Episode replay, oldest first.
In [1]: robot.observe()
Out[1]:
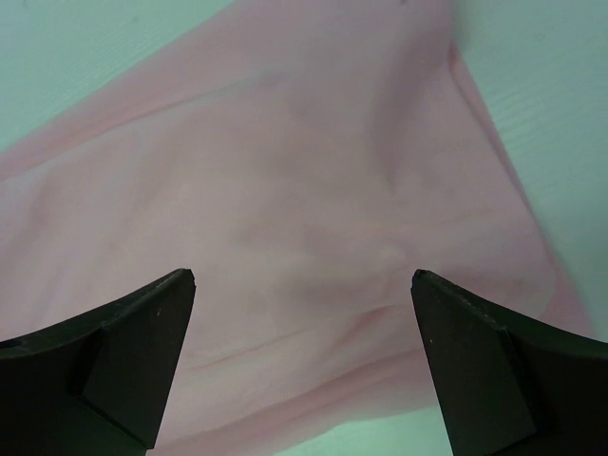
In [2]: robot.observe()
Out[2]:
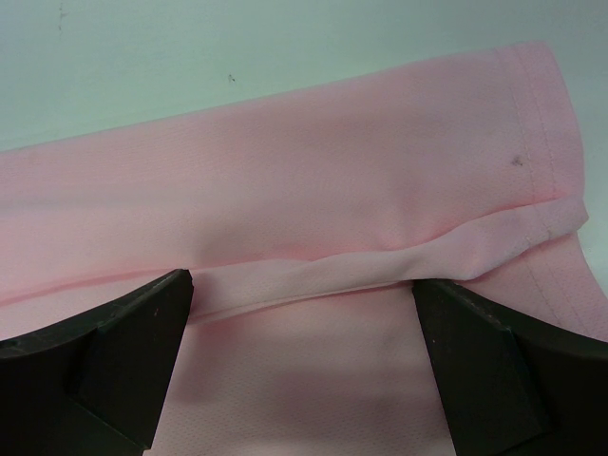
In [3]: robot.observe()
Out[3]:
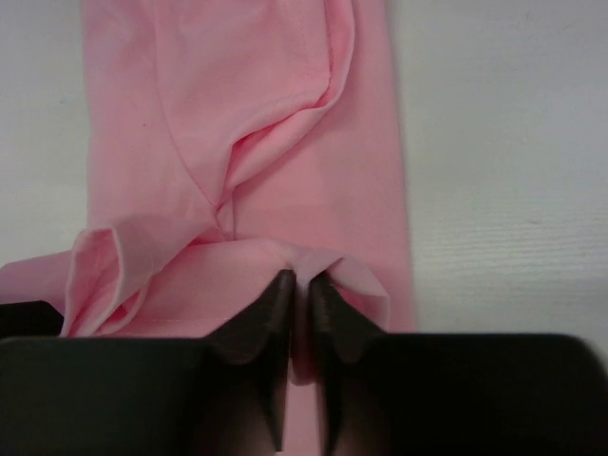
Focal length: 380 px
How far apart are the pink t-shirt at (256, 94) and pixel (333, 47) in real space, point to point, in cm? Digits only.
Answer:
4.4
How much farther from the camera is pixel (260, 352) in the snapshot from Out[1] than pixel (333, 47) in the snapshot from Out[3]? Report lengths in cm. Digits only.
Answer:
4.3
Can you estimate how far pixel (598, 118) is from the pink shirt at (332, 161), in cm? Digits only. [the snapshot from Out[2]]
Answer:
10.8
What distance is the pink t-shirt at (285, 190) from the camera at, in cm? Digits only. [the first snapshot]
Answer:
21.2
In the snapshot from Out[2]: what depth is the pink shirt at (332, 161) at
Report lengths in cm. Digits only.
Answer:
15.5
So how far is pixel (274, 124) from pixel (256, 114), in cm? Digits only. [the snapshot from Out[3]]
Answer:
0.9
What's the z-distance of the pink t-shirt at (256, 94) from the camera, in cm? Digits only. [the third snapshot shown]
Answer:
18.5
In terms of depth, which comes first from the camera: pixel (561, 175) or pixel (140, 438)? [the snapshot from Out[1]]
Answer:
pixel (140, 438)
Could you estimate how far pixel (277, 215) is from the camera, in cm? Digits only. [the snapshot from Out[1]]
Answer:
21.4
